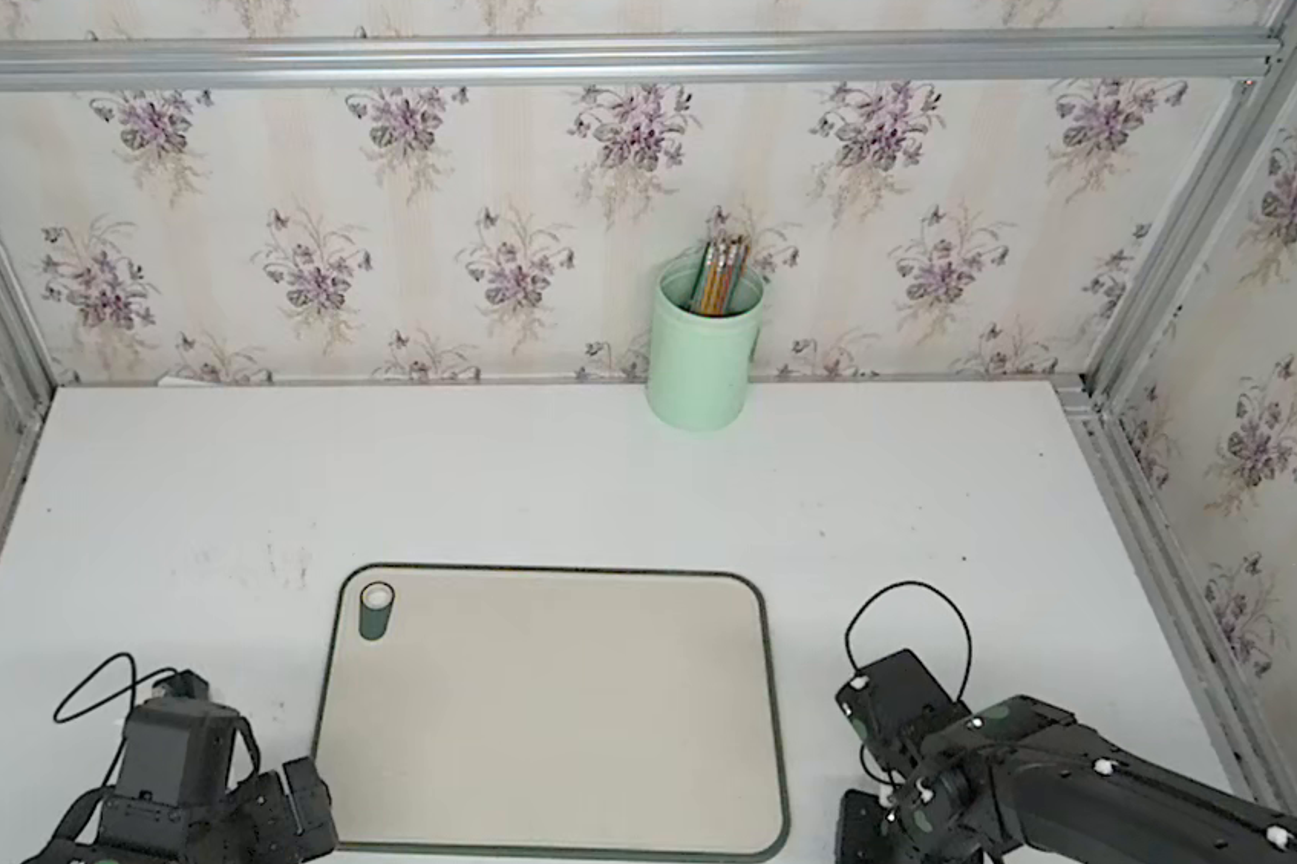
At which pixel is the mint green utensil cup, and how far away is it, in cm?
(700, 363), 114.0 cm
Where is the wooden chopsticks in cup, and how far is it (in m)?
(722, 261), 1.106 m
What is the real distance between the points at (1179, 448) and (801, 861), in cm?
63.3
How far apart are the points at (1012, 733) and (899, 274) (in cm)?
66.1
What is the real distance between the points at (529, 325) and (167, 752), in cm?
70.4
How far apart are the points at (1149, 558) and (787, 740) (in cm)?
44.9
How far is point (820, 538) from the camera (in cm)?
110.8
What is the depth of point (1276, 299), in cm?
102.2
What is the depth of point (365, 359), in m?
1.246
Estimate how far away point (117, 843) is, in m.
0.627
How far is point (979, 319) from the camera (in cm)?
122.7
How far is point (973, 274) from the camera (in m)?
1.185
